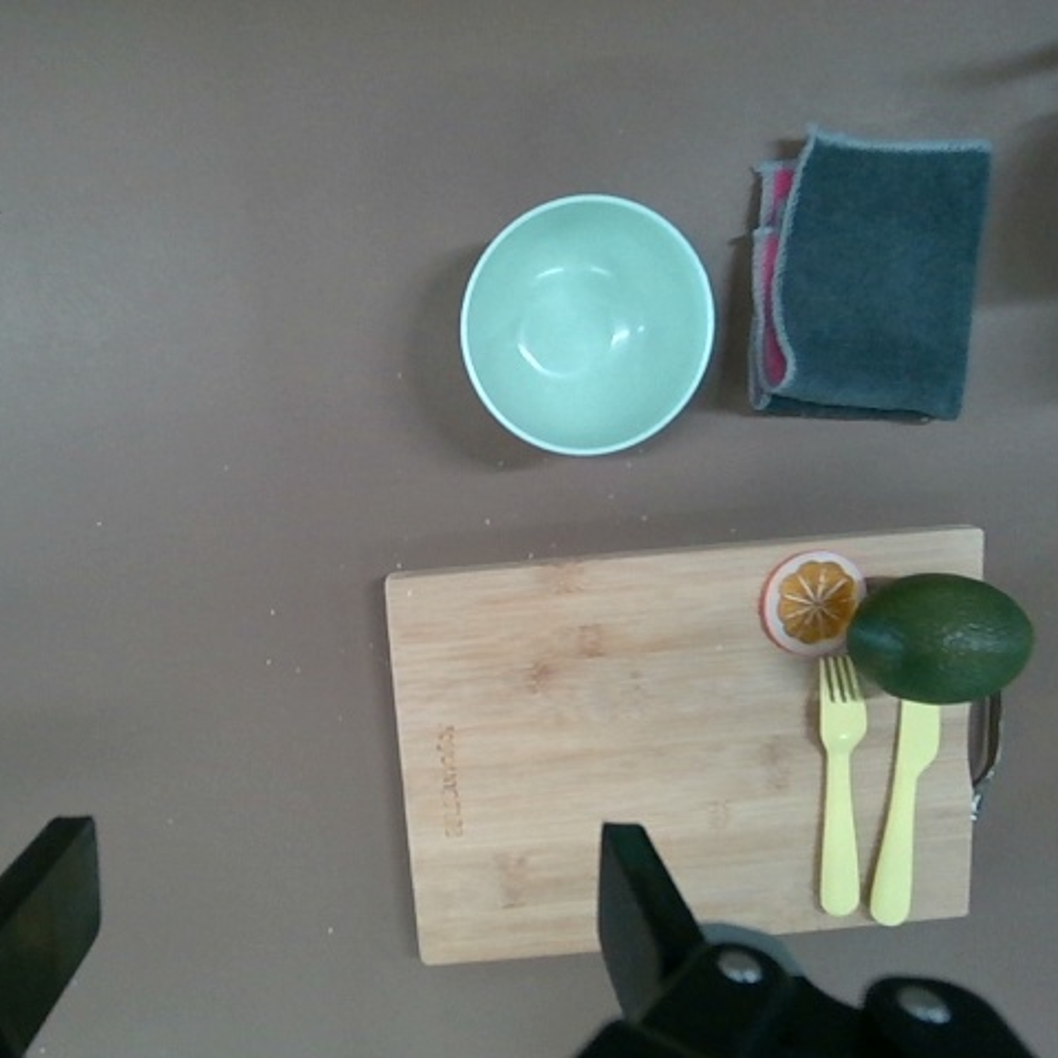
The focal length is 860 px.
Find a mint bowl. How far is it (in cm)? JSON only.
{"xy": [587, 307], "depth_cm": 43.8}
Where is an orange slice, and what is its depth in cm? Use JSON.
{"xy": [812, 596], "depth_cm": 46.0}
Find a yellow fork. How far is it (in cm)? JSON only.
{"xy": [840, 695], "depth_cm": 46.8}
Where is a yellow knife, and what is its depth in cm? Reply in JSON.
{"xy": [920, 721], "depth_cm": 47.5}
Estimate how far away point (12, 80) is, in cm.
42.7
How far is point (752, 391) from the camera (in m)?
0.450
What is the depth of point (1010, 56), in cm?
43.1
